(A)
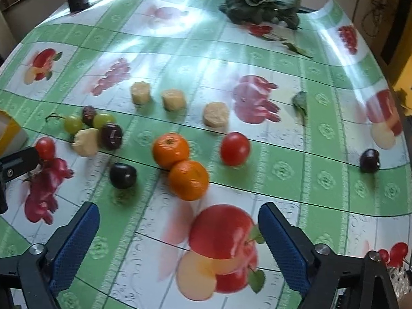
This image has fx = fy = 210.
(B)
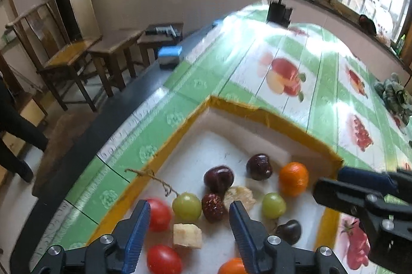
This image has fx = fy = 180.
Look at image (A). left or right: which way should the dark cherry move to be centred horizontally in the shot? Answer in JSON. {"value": "right"}
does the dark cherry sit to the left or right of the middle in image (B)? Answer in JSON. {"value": "right"}
